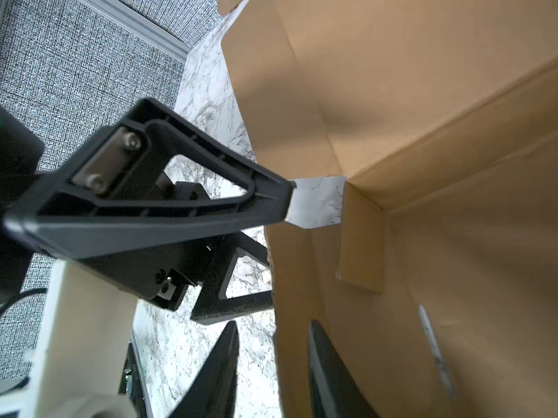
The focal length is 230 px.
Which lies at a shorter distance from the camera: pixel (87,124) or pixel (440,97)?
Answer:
Between pixel (87,124) and pixel (440,97), the one closer to the camera is pixel (440,97).
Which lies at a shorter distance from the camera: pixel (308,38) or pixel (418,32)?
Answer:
Between pixel (308,38) and pixel (418,32), the one closer to the camera is pixel (418,32).
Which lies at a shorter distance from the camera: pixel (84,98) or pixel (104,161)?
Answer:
Between pixel (84,98) and pixel (104,161), the one closer to the camera is pixel (104,161).
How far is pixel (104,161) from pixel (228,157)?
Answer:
The actual distance between pixel (104,161) and pixel (228,157) is close to 4 centimeters.
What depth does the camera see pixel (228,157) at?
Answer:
Pixel (228,157) lies at roughly 9 centimeters from the camera.
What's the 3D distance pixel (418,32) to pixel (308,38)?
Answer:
Measured point to point, pixel (418,32) and pixel (308,38) are 5 centimeters apart.
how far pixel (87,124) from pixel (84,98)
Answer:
Measured point to point, pixel (87,124) and pixel (84,98) are 7 centimeters apart.
